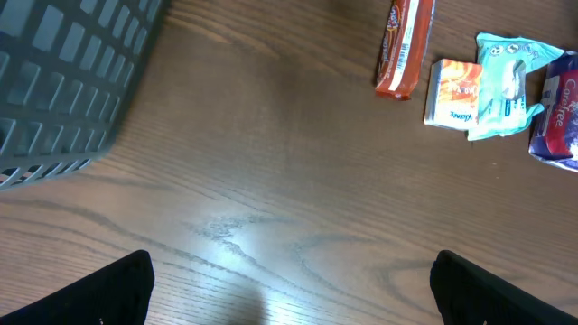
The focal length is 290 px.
Q1. Is the purple pack found on the right side of the jaws from the camera's view?
A1. yes

Q2. Along the gripper's forward direction, how far do the fingertips have left to the purple pack? Measure in millimetres.
A2. approx. 233 mm

